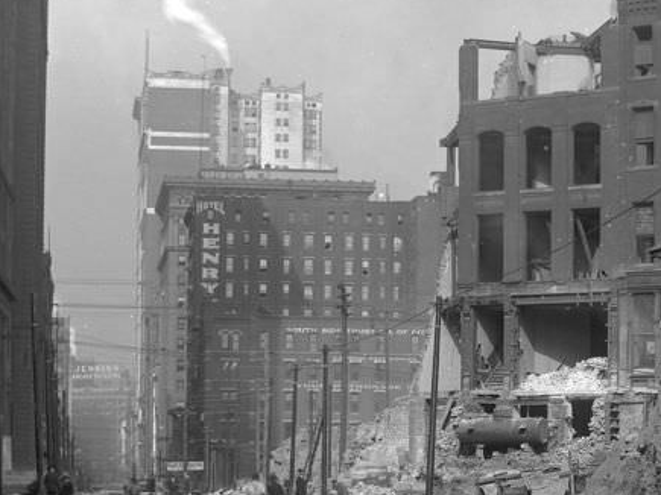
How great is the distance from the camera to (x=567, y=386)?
70.7m

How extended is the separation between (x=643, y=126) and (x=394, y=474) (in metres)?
21.9

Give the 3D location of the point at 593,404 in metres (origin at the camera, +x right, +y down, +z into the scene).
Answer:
(11.53, 6.89, 67.63)

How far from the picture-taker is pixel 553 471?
2195 inches

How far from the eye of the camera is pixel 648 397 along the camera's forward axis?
55677 mm

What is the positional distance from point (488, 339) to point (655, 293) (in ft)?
36.5

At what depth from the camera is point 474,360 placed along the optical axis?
3032 inches

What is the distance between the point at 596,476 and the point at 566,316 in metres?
35.5

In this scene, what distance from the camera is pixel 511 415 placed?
226 ft

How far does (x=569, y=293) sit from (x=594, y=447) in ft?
64.4

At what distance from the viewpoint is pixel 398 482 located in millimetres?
68901

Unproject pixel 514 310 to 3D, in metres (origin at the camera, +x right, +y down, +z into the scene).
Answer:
(9.06, 3.11, 76.37)

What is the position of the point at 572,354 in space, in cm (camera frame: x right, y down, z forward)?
(1214, 538, 7763)

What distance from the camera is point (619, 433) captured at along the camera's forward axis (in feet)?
192

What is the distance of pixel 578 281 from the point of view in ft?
246

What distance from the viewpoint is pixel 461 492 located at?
196ft
